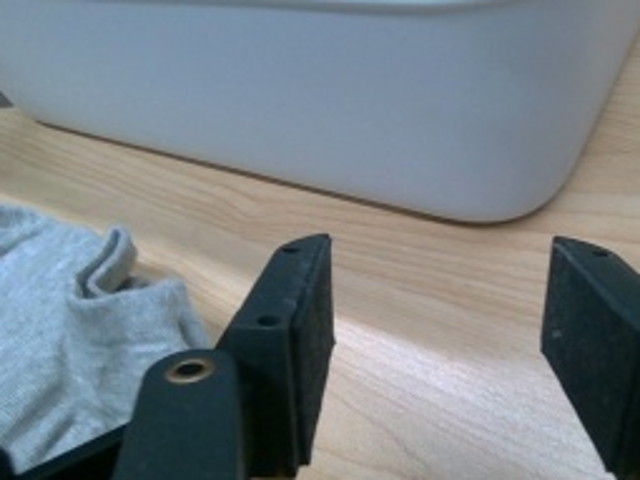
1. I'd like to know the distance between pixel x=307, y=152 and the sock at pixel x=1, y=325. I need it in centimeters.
Estimated: 11.3 cm.
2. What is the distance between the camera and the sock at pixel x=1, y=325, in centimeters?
The depth is 18.8 cm.
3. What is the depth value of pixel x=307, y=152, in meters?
About 0.193 m.
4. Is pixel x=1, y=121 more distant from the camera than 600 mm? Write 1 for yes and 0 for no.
0
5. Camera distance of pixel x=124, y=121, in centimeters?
25.1 cm from the camera.
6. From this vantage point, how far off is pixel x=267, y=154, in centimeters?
Somewhere near 20.8 cm.
